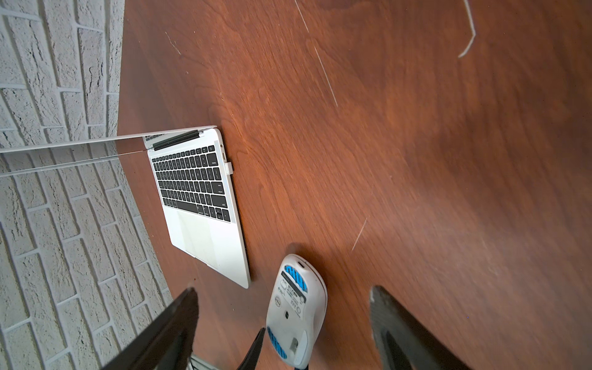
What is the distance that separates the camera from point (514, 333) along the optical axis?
119 mm

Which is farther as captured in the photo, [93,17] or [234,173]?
[93,17]

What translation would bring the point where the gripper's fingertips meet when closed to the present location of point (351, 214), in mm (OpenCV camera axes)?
(54, -26, 76)

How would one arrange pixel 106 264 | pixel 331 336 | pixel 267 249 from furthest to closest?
pixel 106 264, pixel 267 249, pixel 331 336

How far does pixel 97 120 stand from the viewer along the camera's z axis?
0.658 meters

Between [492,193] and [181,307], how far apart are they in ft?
0.535

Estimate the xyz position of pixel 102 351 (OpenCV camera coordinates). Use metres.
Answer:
(-0.544, 0.471, 0.613)

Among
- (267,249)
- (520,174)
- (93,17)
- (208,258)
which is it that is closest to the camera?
(520,174)

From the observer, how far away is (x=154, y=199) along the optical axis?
55.4 cm

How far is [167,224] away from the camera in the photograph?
0.509 meters

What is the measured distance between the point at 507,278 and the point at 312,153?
14.3 centimetres

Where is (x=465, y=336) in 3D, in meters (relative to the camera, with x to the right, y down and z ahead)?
(0.118, 0.095, 0.136)

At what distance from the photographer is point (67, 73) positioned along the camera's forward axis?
1.664 feet

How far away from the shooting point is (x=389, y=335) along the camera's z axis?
0.074 m

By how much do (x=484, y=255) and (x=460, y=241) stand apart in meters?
0.012

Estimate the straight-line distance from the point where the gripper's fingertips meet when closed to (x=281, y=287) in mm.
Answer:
133

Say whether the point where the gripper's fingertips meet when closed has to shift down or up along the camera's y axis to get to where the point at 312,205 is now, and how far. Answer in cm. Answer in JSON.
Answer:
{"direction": "up", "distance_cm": 2.9}

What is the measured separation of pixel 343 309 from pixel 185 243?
0.377 metres

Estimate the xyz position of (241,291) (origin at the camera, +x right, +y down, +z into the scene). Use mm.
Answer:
(-72, 165, 336)

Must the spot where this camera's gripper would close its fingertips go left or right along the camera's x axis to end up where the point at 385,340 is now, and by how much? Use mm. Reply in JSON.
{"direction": "right", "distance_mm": 36}

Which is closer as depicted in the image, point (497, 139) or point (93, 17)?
point (497, 139)

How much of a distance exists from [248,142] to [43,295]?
839 mm

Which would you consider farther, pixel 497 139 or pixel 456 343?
pixel 456 343

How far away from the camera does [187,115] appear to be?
0.325 m

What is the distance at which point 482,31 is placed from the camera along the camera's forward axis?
0.333 feet

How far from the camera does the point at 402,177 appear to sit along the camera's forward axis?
0.140 metres

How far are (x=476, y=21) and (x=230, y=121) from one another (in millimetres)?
223
